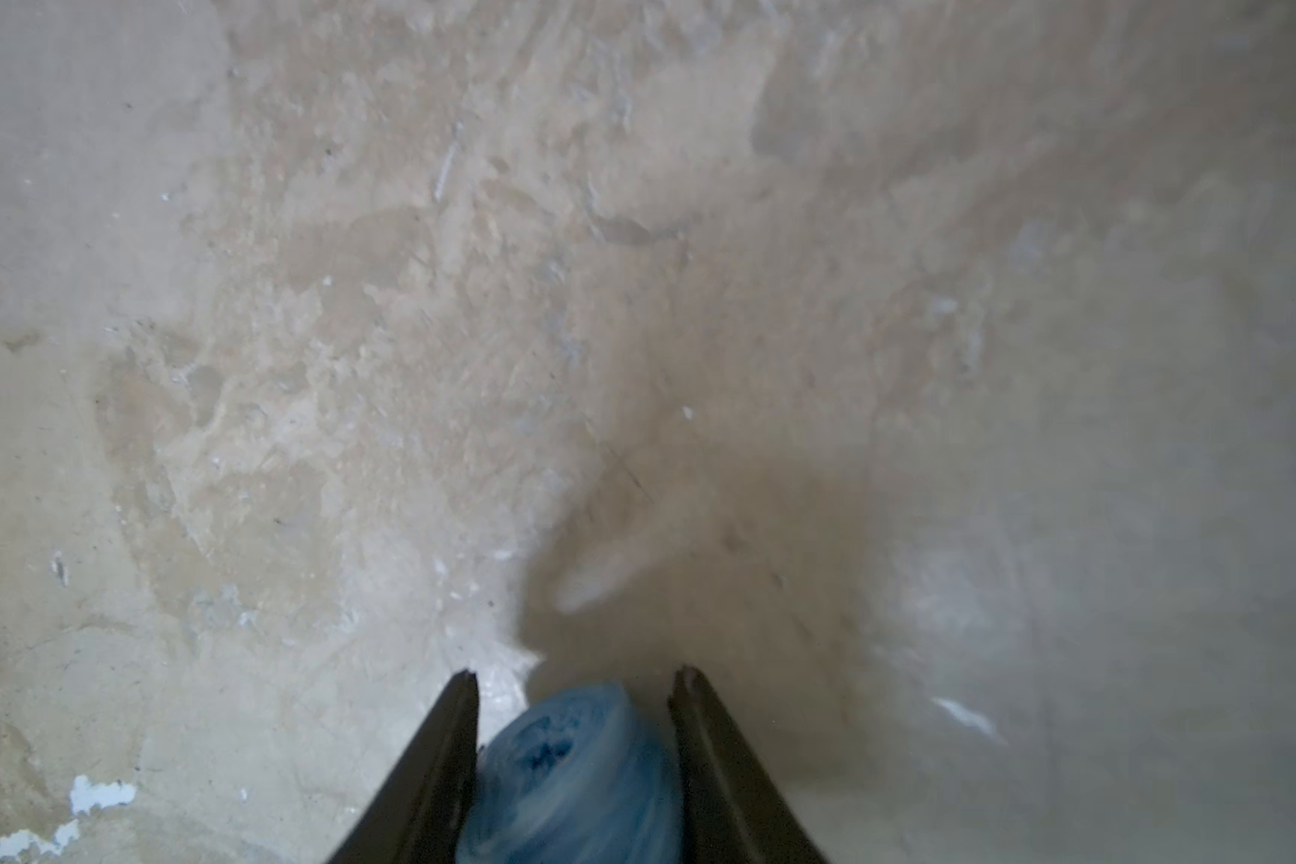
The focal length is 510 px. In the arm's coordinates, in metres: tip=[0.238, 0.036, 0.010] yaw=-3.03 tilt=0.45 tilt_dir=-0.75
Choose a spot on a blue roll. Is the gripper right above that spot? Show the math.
Blue roll: pixel (578, 787)
Where the gripper would land: (576, 699)
Offset right in the picture: about 0.005 m
Offset up in the picture: about -0.004 m
Picture right, in the arm's axes = (cos(yaw), sin(yaw)) = (cos(-3.03), sin(-3.03)) = (-0.994, -0.111)
Picture up, in the arm's axes = (-sin(yaw), cos(yaw)) = (0.111, -0.994)
Move = offset right * picture right + offset up * picture up = 0.005 * (-0.994, -0.111) + (-0.004) * (0.111, -0.994) = (-0.005, 0.003) m
Goal = tip + move = (0.238, 0.036) + (-0.005, 0.003) = (0.233, 0.039) m
Distance to move = sqrt((-0.005)^2 + 0.003^2) = 0.006 m
Lined up (within 0.02 m)? 0.006 < 0.02, so yes
